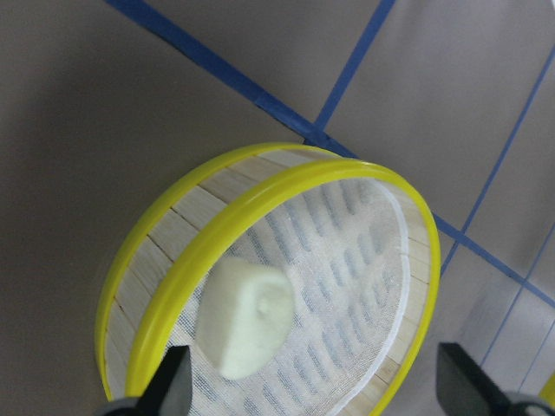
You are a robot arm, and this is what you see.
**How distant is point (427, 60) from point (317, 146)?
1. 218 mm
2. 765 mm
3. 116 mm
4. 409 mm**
3

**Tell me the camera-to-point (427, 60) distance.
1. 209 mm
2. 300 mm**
2

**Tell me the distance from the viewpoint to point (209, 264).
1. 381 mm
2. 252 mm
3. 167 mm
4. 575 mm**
3

